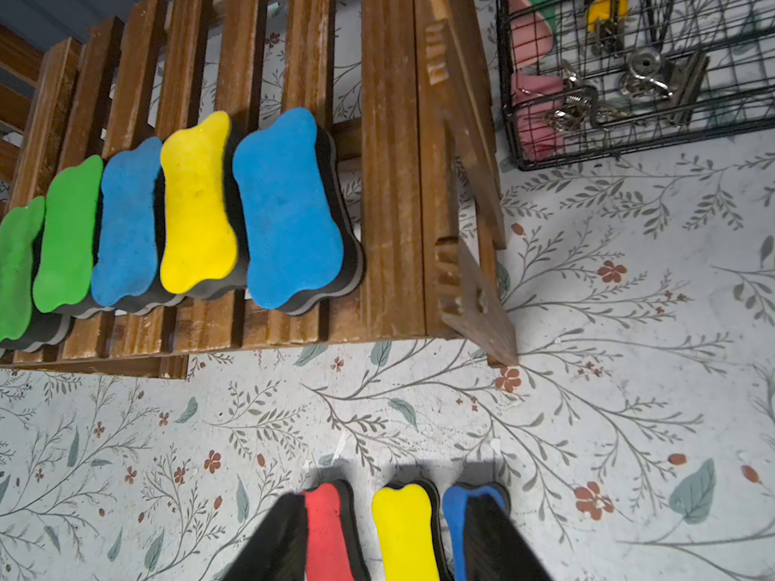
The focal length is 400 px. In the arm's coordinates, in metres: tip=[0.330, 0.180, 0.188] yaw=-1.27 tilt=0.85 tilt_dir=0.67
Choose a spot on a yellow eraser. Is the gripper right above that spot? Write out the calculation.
Yellow eraser: at (404, 509)
Going straight down, the gripper lands at: (499, 461)
Error right in the image: about -0.056 m
Error up in the image: about -0.026 m
Image right, in the arm's axes = (cos(yaw), sin(yaw)) = (cos(-1.27), sin(-1.27)) = (0.296, -0.955)
Image up, in the arm's axes = (-sin(yaw), cos(yaw)) = (0.955, 0.296)
Move = error right * image right + error up * image up = -0.056 * (0.296, -0.955) + (-0.026) * (0.955, 0.296) = (-0.041, 0.046) m
New position = tip + move = (0.330, 0.180) + (-0.041, 0.046) = (0.289, 0.226) m
Distance to move = sqrt((-0.041)^2 + 0.046^2) = 0.062 m
Lined up (within 0.02 m)? 0.062 >= 0.02, so no
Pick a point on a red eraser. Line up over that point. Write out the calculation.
Red eraser: at (337, 571)
Going straight down, the gripper lands at: (499, 461)
Error right in the image: about -0.101 m
Error up in the image: about -0.063 m
Image right, in the arm's axes = (cos(yaw), sin(yaw)) = (cos(-1.27), sin(-1.27)) = (0.296, -0.955)
Image up, in the arm's axes = (-sin(yaw), cos(yaw)) = (0.955, 0.296)
Move = error right * image right + error up * image up = -0.101 * (0.296, -0.955) + (-0.063) * (0.955, 0.296) = (-0.090, 0.078) m
New position = tip + move = (0.330, 0.180) + (-0.090, 0.078) = (0.240, 0.258) m
Distance to move = sqrt((-0.090)^2 + 0.078^2) = 0.119 m
Lined up before the move (within 0.02 m)? 0.119 >= 0.02, so no
